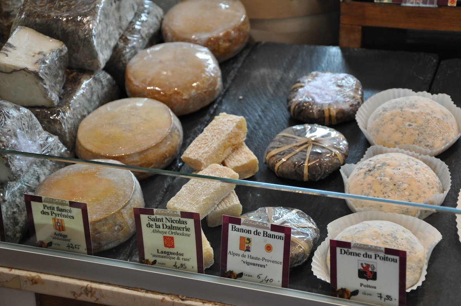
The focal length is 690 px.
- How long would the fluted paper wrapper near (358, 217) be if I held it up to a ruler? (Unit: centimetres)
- 11.4 centimeters
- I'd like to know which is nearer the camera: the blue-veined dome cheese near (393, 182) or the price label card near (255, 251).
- the price label card
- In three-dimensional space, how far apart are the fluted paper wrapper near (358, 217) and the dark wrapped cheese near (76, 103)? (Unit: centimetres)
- 39.3 centimeters
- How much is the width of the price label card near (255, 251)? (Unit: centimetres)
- 6.7 centimeters
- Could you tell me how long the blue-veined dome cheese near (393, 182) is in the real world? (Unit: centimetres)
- 9.5 centimeters
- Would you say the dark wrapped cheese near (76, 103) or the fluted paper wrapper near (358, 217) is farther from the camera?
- the dark wrapped cheese
